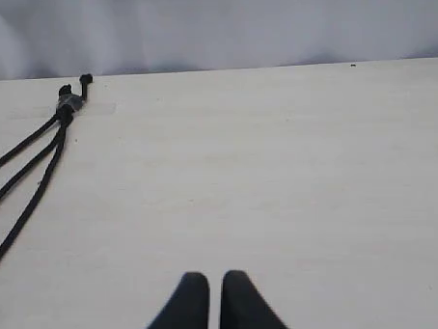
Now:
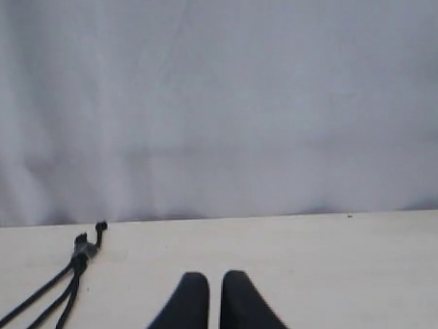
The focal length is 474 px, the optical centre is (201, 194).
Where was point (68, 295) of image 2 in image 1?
[55, 146]
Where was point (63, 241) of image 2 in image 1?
[45, 94]
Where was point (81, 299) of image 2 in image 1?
[69, 149]
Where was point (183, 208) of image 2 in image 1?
[174, 60]
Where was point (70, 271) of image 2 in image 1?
[56, 123]
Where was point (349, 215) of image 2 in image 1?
[353, 64]
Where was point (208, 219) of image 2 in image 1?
[201, 72]
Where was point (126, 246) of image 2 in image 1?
[114, 99]
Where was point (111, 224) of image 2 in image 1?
[96, 77]
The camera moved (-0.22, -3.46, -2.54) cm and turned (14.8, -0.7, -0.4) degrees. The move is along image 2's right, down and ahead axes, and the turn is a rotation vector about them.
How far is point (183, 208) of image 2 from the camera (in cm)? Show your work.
Match in image 1: (174, 60)
Lens distortion: small
Corrected for the turn = (174, 60) rotated by (-14.8, 0.7, 0.4) degrees = (181, 186)
Parallax in y = 186 - 208 = -22 px
Pixels from centre = 186 - 194 = -8 px
Depth = (focal length * move down - pixels from centre * move ahead) / parallax = (474 * (-3.46) - (-8) * (-2.54)) / (-22) = (-1640.04 - 20.32) / (-22) = -1660.36 / (-22) = 75.5 cm
